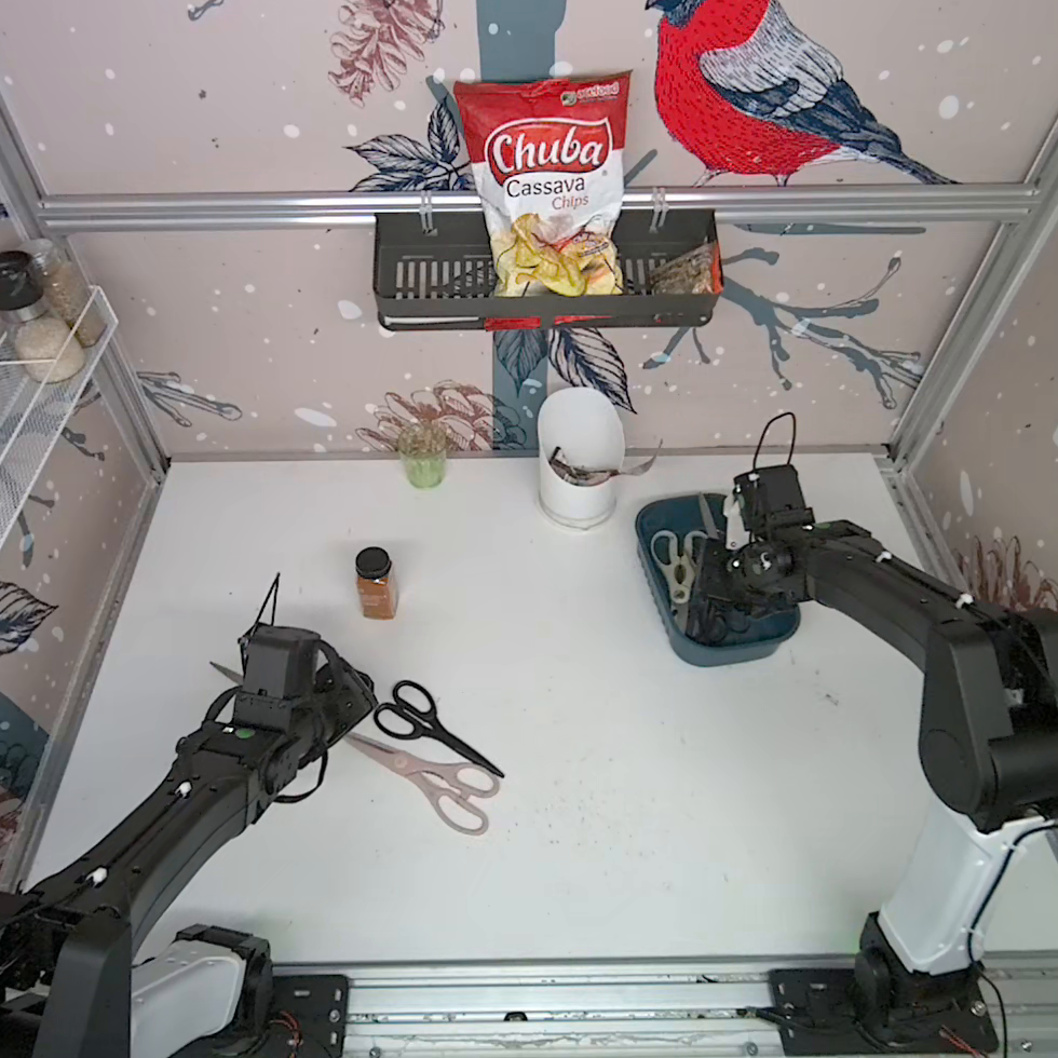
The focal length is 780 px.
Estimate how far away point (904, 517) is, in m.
1.167
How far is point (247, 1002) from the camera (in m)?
0.659
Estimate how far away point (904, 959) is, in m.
0.640
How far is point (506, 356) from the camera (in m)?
1.164
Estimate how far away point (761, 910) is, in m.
0.821
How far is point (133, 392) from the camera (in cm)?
117.3
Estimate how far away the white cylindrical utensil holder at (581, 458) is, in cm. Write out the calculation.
Real span ≈ 20.6 cm
Endpoints: (581, 385), (581, 530)
Span in the image = 530 - 385 = 145 px
Distance = focal length * real span / span in the image = 780 * 20.6 / 145 = 110.8 cm
